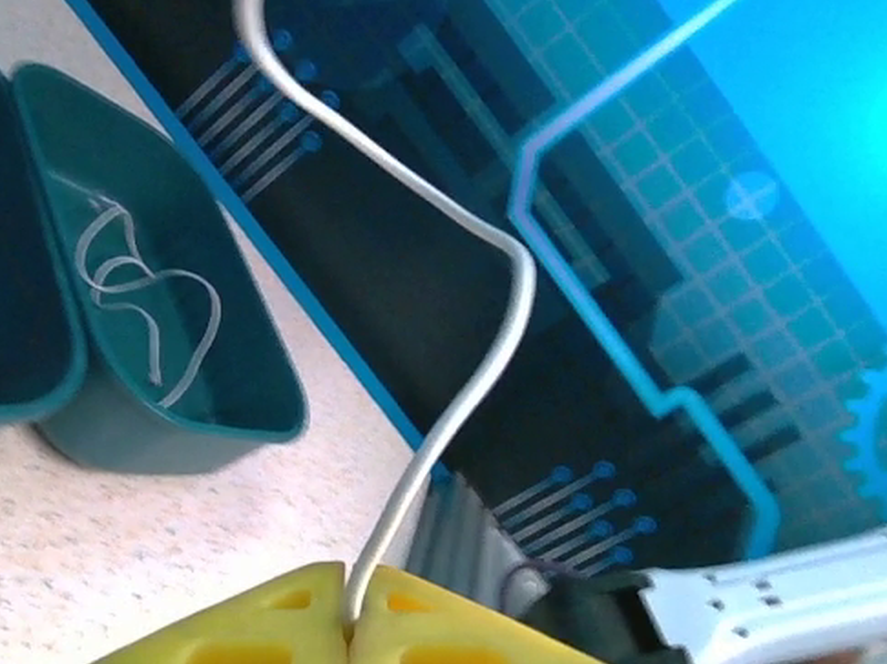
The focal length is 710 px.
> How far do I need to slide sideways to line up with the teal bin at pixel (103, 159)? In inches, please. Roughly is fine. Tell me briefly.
Maybe 7 inches left.
